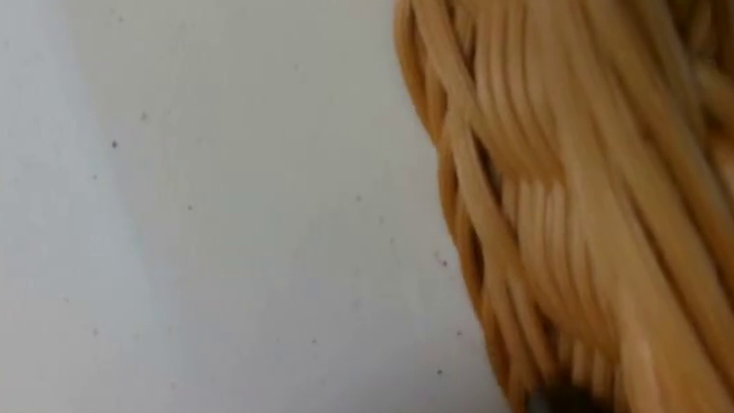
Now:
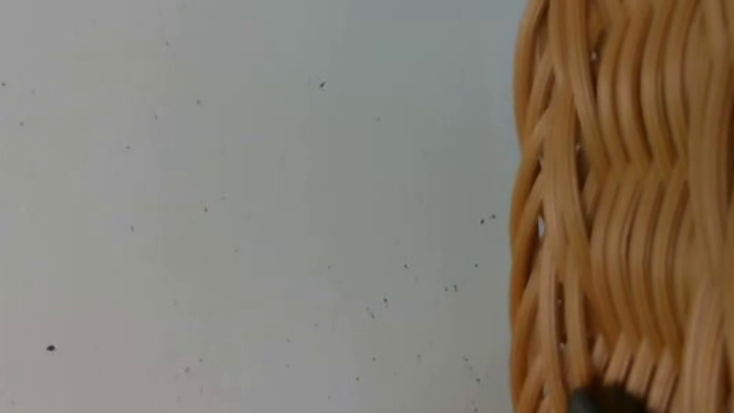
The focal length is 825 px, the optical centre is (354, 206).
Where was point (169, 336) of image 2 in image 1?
[140, 378]
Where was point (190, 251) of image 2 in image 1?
[145, 217]
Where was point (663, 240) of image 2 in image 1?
moved
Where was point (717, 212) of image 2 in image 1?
moved
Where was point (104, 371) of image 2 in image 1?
out of view
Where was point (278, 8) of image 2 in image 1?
out of view
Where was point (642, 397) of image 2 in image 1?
on the gripper
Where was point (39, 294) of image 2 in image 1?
out of view
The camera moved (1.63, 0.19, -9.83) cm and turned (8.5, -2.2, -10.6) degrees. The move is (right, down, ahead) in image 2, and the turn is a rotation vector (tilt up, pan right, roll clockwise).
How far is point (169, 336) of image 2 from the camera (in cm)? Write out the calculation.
Same point in image 1: (140, 378)
Lens distortion: small
Corrected for the turn = (140, 378) rotated by (-8.5, 2.2, 10.6) degrees = (125, 466)
Disparity in y = 466 - 336 = 130 px
Pixels from centre = 466 - 206 = 260 px
Depth = (focal length * move down - pixels from centre * move ahead) / disparity = (825 * 0.19 - 260 * (-9.83)) / 130 = (156.75 - (-2555.8)) / 130 = 2712.55 / 130 = 20.9 cm
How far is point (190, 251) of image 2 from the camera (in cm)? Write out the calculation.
Same point in image 1: (145, 217)
Lens distortion: small
Corrected for the turn = (145, 217) rotated by (-8.5, 2.2, 10.6) degrees = (167, 303)
Disparity in y = 303 - 251 = 52 px
Pixels from centre = 303 - 206 = 97 px
Depth = (focal length * move down - pixels from centre * move ahead) / disparity = (825 * 0.19 - 97 * (-9.83)) / 52 = (156.75 - (-953.51)) / 52 = 1110.26 / 52 = 21.4 cm
